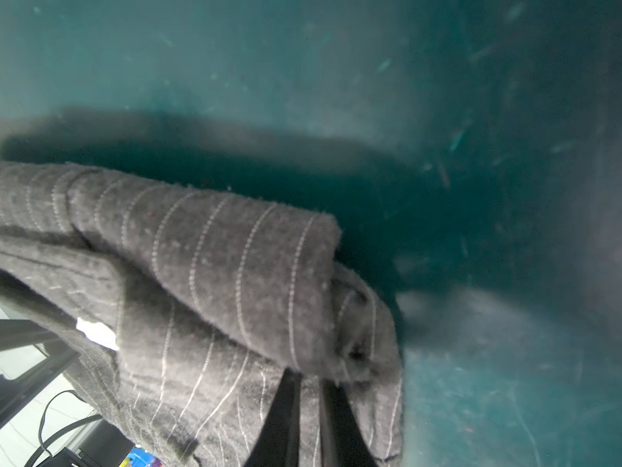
> Looking at this photo, is the spot at (200,415) farther from the camera than the spot at (35,257)? Reply YES or NO.
YES
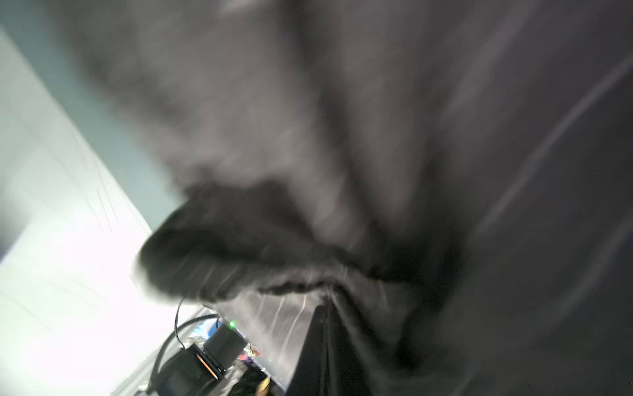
> Looking at this photo, is the spot at (65,350) farther from the camera than the spot at (339,334)? Reply YES or NO.
YES
